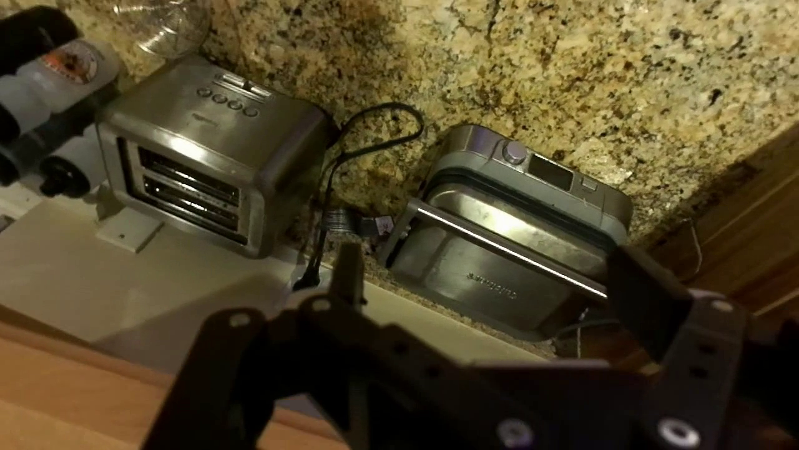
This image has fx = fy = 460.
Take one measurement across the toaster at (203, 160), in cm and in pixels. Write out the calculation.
Real size ≈ 24.6 cm
Edge pixels: (176, 226), (239, 75)
Apparent size = √((239 - 176)² + (226 - 75)²) = 164 px
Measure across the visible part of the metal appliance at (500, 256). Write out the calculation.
Real size ≈ 26.9 cm
Edge pixels: (472, 317), (548, 159)
Apparent size = √((548 - 472)² + (317 - 159)²) = 175 px
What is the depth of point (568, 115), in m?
0.62
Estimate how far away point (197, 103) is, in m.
0.64
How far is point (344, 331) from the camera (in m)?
0.10
